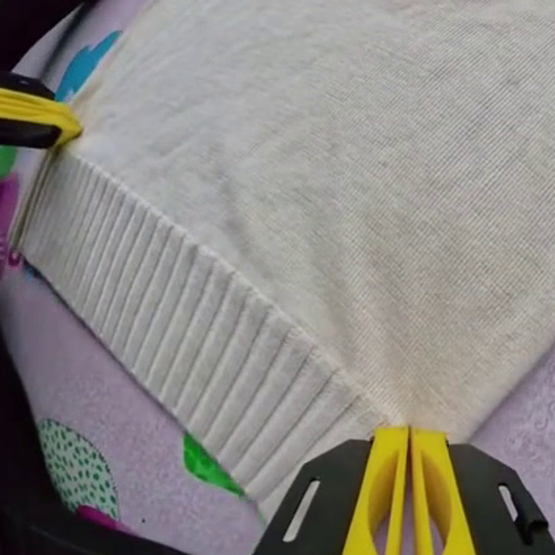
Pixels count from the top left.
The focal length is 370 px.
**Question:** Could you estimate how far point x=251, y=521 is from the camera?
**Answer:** approx. 17 cm

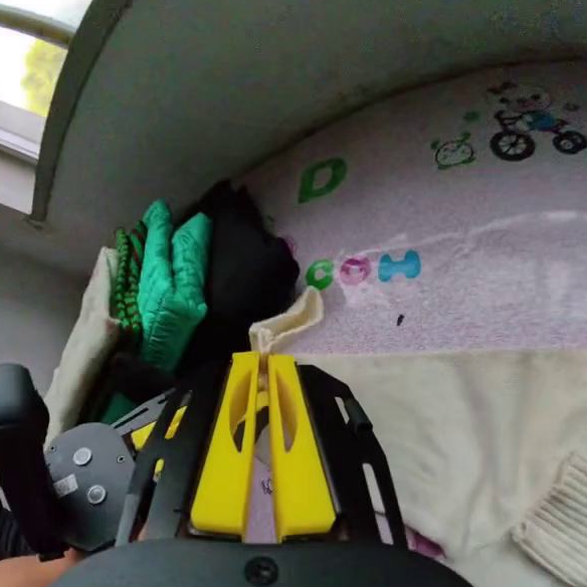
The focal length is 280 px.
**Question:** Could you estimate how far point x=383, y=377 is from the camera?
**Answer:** approx. 24 cm

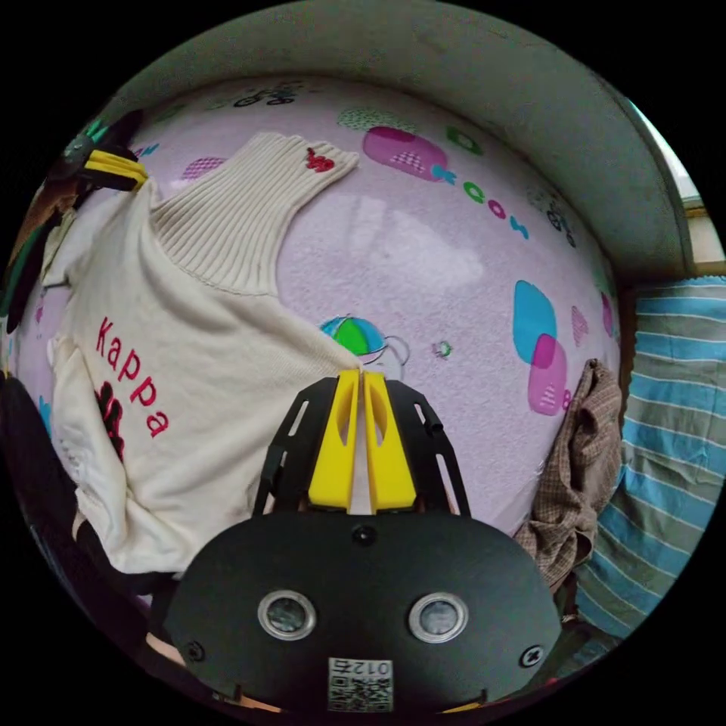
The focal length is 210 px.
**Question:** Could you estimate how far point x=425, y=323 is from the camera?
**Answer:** approx. 19 cm

